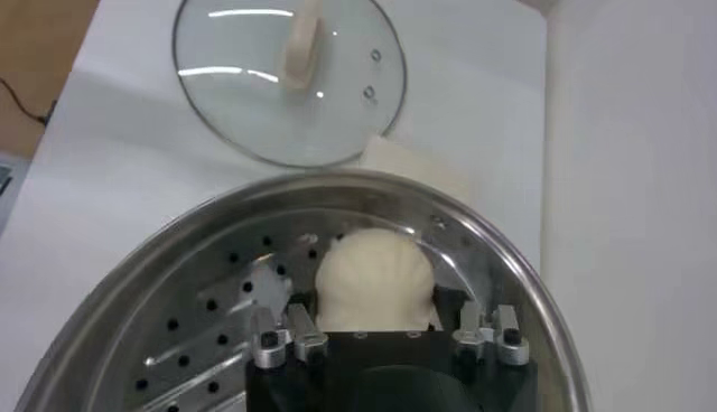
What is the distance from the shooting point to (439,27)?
53.7 centimetres

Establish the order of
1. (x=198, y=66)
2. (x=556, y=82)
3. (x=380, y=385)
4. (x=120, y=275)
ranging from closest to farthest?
(x=380, y=385)
(x=120, y=275)
(x=198, y=66)
(x=556, y=82)

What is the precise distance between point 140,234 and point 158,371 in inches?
7.61

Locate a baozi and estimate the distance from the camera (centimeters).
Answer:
[373,280], 22.6 centimeters

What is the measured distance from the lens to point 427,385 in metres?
0.130

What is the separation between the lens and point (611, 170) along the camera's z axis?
435mm

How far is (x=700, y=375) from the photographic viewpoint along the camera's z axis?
0.311m

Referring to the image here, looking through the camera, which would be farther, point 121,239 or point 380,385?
point 121,239

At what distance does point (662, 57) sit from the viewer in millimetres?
402

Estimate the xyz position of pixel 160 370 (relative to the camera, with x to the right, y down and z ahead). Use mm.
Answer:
(-122, 96, 223)

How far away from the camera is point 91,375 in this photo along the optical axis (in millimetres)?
189

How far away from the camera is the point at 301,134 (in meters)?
0.439

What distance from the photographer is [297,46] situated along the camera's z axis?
0.406 m

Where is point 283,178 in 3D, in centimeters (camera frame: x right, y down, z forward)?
(-5.0, -2.2, 23.8)

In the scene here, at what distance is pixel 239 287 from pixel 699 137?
0.437 metres

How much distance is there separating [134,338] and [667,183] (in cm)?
48.0

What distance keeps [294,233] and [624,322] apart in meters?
0.357

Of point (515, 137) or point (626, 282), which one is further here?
point (515, 137)
